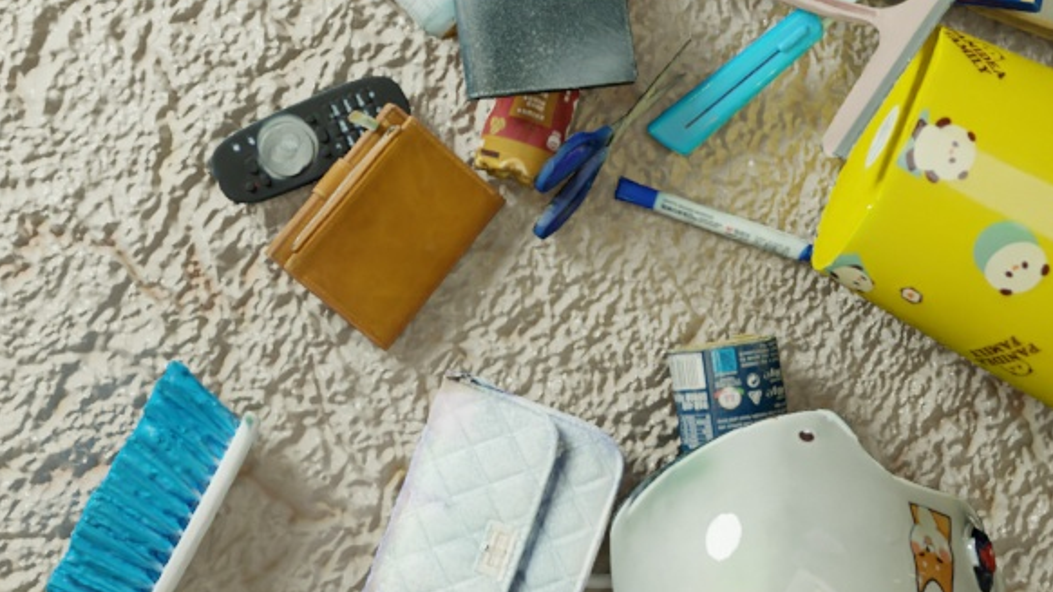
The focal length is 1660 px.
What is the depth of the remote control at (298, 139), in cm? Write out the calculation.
Opposite edges: (216, 182), (406, 95)
Physical span across the line of sight ≈ 13.9 cm
Span in the image = sqrt((406 - 216)^2 + (182 - 95)^2) = 209 px
Depth = focal length * physical span / span in the image = 1660 * 13.9 / 209 = 110.4 cm
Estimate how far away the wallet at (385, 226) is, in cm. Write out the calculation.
Opposite edges: (447, 146), (322, 302)
Physical span across the line of sight ≈ 13.1 cm
Span in the image = sqrt((447 - 322)^2 + (302 - 146)^2) = 200 px
Depth = focal length * physical span / span in the image = 1660 * 13.1 / 200 = 108.7 cm
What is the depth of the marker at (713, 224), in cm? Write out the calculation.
Opposite edges: (615, 187), (810, 254)
Physical span across the line of sight ≈ 14.3 cm
Span in the image = sqrt((810 - 615)^2 + (254 - 187)^2) = 206 px
Depth = focal length * physical span / span in the image = 1660 * 14.3 / 206 = 115.2 cm
